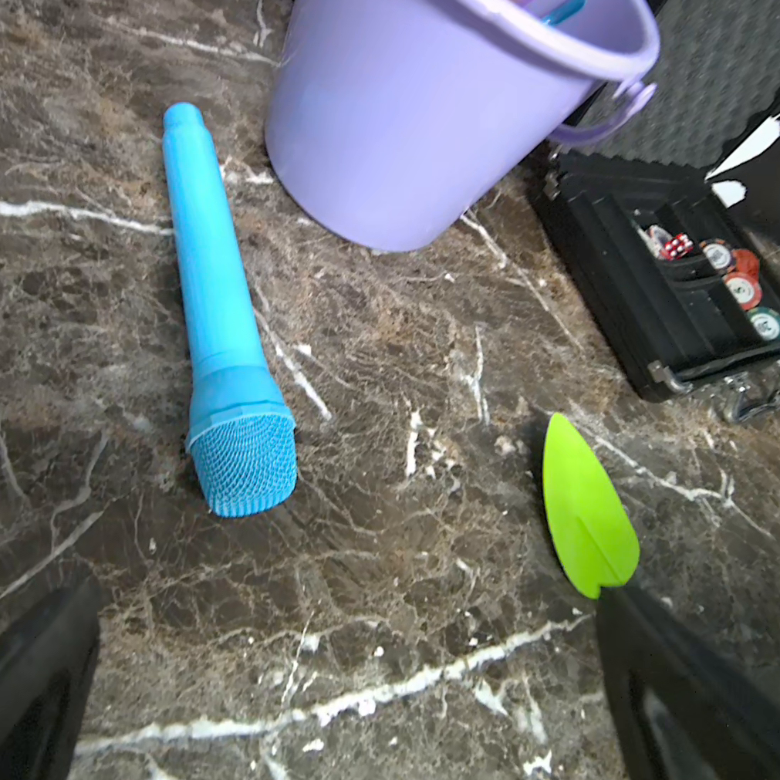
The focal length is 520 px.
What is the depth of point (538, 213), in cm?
48.4
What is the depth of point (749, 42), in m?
0.47
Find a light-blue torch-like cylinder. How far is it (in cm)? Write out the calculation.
Position in the image: (217, 298)
Opposite edges: (218, 164), (248, 516)
Span in the image = √((248 - 218)² + (516 - 164)²) = 353 px
Real span ≈ 18.6 cm
Distance from the camera = focal length × real span / span in the image = 520 × 18.6 / 353 = 27.4 cm
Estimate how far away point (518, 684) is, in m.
0.26
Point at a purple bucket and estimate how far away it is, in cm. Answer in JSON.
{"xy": [385, 106], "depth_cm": 26.1}
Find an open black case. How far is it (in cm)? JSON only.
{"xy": [690, 266], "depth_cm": 54.1}
